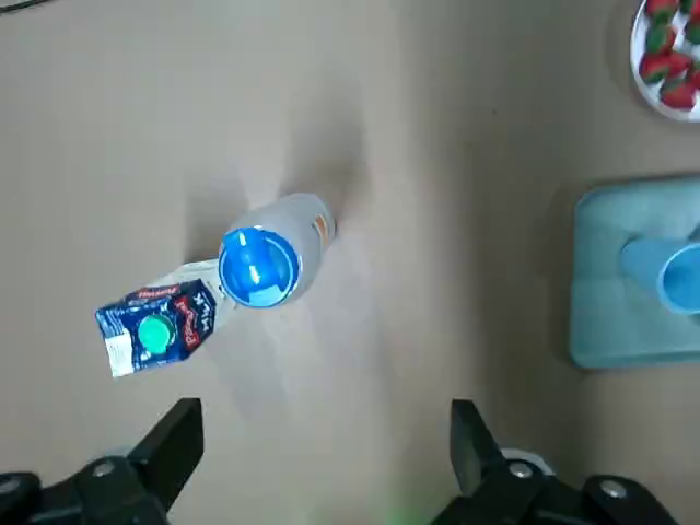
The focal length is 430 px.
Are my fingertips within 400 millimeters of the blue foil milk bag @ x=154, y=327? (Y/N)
Y.
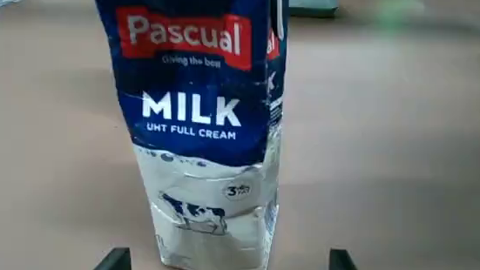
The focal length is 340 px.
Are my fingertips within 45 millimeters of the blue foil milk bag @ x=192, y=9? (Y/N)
N.
